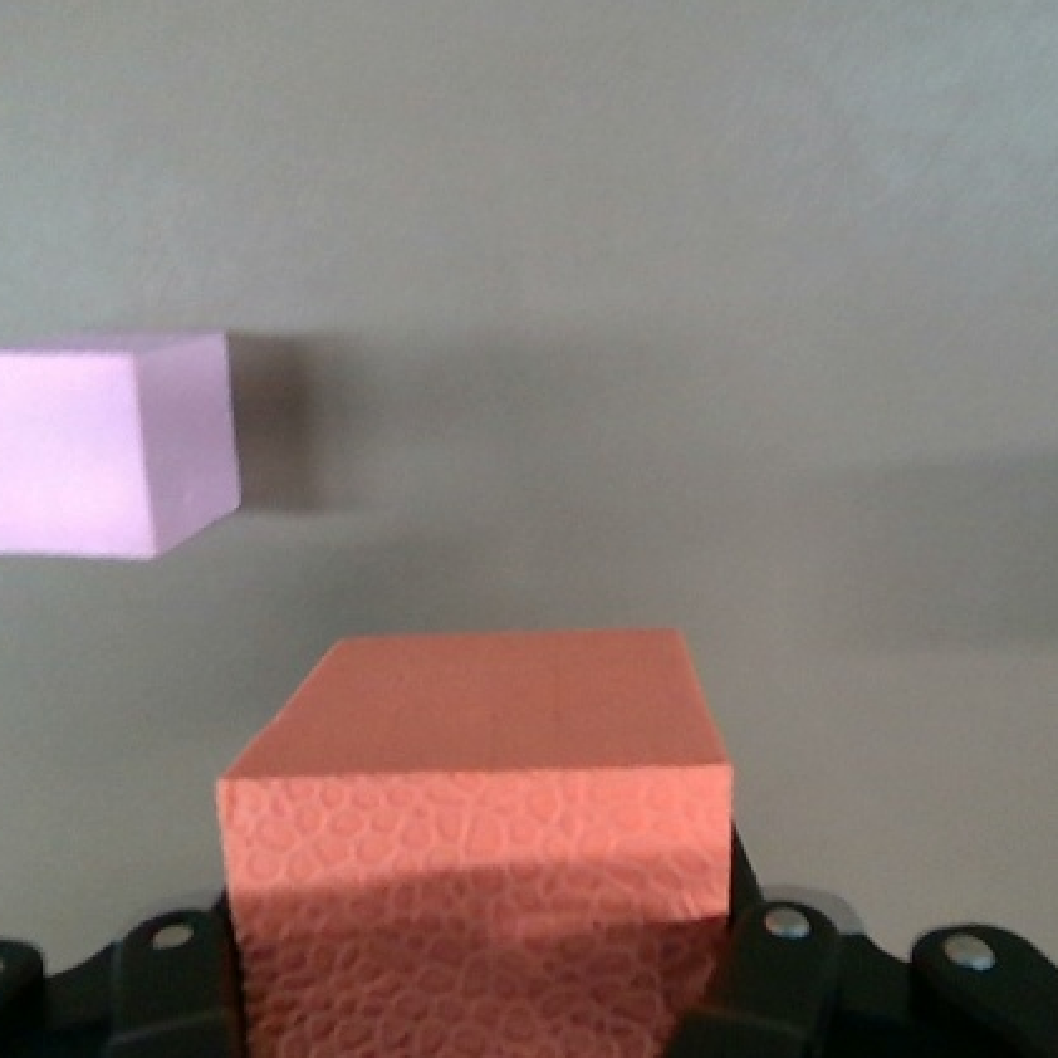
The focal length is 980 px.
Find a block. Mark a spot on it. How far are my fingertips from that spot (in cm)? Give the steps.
Where the fingertips would meet: pixel (507, 825), depth ≈ 16.4 cm
Block: pixel (478, 825), depth ≈ 11.8 cm
Forward = object depth - fingertip depth = 11.8 - 16.4 = -4.6 cm
Right of the fingertips ≈ -0.1 cm
Down from the fingertips ≈ -1.7 cm
Total distance = √(forward² + right² + down²) = √((-4.6)² + (-0.1)² + (-1.7)²) = 4.9 cm
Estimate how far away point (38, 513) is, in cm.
29.6
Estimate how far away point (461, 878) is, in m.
0.119
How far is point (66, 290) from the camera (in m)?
0.345
